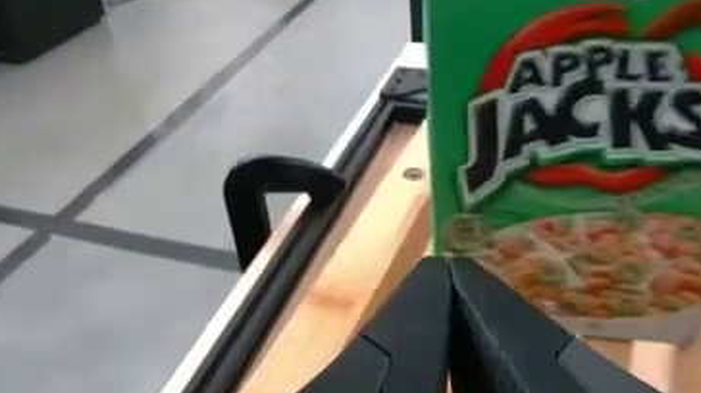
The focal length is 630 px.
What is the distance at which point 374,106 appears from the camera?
2.019 ft

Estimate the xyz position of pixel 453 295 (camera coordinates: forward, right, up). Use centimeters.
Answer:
(8.8, 1.5, -1.4)

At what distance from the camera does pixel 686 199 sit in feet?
0.459

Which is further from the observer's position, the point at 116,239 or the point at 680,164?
the point at 116,239

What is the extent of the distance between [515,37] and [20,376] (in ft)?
5.415

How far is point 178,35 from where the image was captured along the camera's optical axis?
10.041ft

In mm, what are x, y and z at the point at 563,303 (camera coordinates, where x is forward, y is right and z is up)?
(166, 58, -29)

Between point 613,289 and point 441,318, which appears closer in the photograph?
point 441,318

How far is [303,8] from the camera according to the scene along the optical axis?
3.192 metres

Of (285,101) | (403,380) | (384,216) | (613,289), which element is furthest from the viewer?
(285,101)

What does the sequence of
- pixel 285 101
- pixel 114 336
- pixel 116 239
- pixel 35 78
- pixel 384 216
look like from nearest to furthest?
pixel 384 216, pixel 114 336, pixel 116 239, pixel 285 101, pixel 35 78

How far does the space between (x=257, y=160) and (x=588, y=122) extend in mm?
380

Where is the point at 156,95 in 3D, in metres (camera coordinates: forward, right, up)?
(2.592, -0.784, 0.415)

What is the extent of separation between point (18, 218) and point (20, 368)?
0.644 metres

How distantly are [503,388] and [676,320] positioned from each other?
0.114 metres

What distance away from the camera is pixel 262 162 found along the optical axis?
19.43 inches

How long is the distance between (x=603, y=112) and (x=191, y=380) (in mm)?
305

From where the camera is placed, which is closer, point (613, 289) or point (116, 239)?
point (613, 289)

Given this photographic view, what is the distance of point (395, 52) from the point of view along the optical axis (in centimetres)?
266.9

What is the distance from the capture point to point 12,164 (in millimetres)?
2269

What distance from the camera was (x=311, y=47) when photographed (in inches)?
110.44

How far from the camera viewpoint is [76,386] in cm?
146.1

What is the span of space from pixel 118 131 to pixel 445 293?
8.071ft
